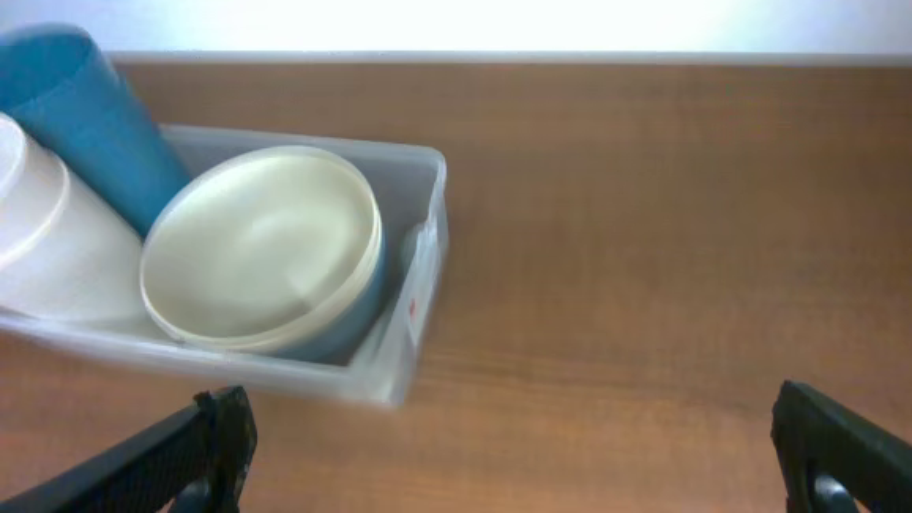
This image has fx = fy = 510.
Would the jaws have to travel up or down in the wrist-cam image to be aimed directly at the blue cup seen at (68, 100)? Judging by the wrist camera, the tool tip reaches alignment with the blue cup seen at (68, 100) by moving up.
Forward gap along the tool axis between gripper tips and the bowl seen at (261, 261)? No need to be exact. Counting only the direction the gripper points, the bowl seen at (261, 261) is ahead of the jaw tips by 312 mm.
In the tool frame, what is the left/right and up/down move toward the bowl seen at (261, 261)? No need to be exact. To center the bowl seen at (261, 261) on the tool axis, the gripper moves 207 mm left and 137 mm down.
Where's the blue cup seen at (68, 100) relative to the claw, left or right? In the photo, the blue cup seen at (68, 100) is found to the left of the gripper.
